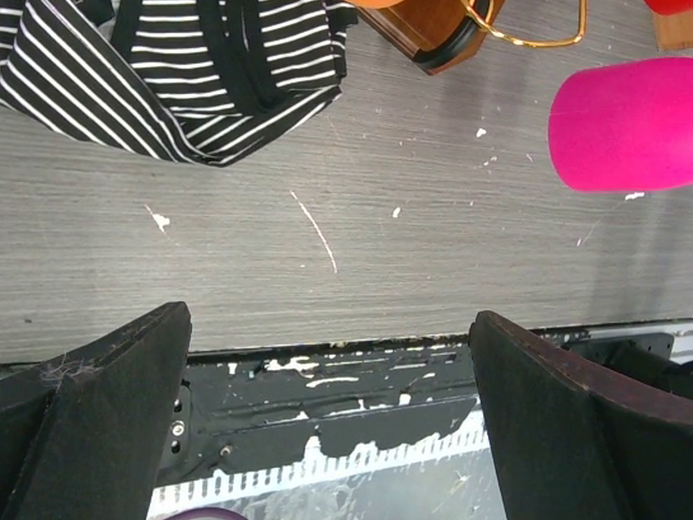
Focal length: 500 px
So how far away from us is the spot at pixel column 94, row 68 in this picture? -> 27.7 cm
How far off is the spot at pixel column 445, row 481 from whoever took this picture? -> 53.2 cm
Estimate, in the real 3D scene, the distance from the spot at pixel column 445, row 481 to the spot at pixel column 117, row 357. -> 50.7 cm
